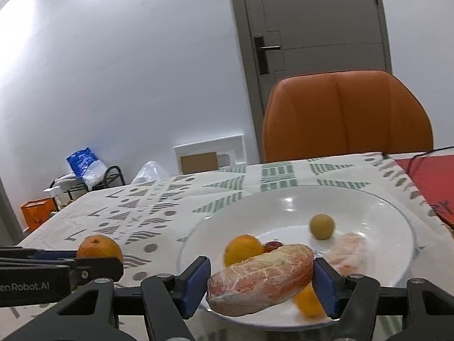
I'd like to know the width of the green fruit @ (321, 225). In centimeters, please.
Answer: 2.5
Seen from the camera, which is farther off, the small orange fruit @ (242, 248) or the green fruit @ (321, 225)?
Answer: green fruit
